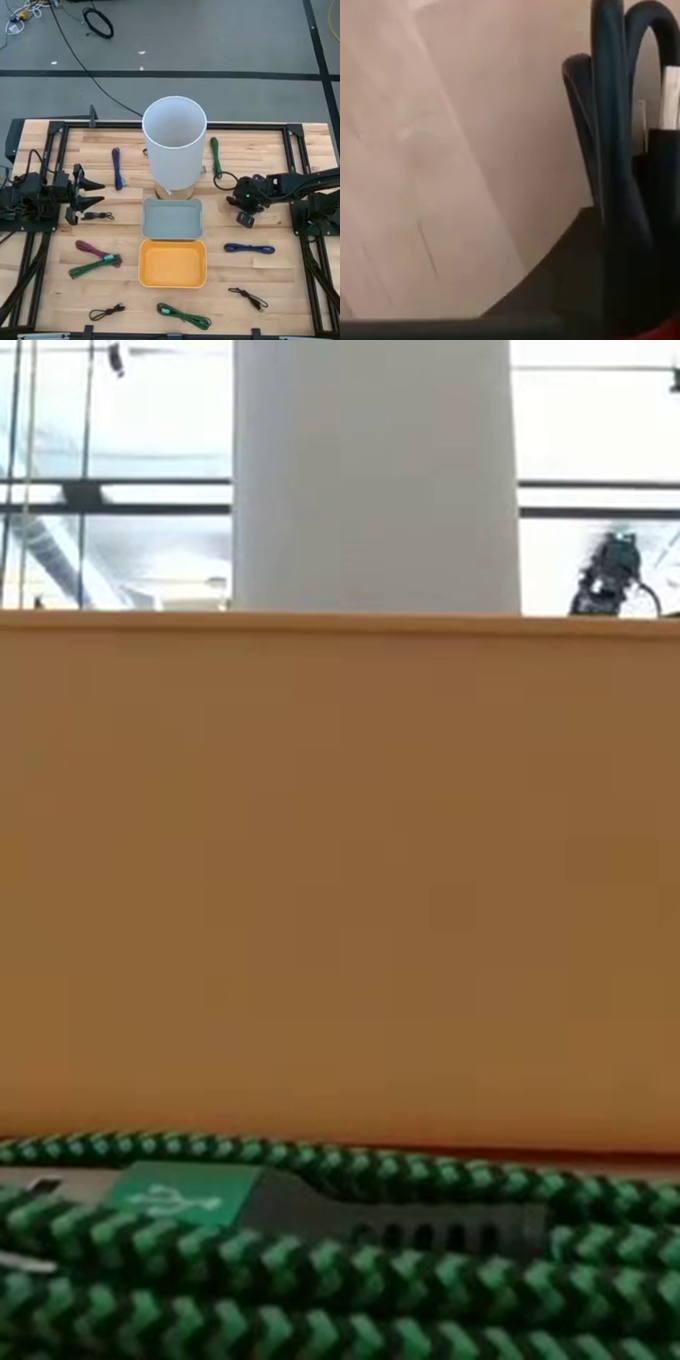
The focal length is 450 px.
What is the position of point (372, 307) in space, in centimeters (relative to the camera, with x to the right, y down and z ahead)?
(-3.3, 3.3, 11.8)

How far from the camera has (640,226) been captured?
3.37 inches

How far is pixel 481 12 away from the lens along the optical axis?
0.363ft

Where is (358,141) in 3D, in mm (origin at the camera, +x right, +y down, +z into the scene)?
(-36, -7, 117)

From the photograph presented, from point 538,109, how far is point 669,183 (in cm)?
3.8

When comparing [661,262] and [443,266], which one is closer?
[661,262]

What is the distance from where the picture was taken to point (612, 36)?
0.084 metres

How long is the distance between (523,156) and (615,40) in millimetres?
38

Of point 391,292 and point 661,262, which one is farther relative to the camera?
point 391,292

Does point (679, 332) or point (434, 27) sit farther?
point (434, 27)

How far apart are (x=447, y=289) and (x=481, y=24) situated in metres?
0.065

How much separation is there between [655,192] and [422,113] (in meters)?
0.060

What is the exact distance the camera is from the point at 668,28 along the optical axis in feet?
0.306

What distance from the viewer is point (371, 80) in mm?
116

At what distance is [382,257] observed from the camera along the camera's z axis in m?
0.117

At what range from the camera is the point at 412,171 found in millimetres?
115

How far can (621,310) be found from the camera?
85 millimetres

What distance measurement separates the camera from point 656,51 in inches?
4.13

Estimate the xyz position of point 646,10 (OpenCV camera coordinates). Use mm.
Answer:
(29, -34, 91)

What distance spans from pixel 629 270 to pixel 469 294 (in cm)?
4.5

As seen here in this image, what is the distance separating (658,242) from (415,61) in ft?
0.237
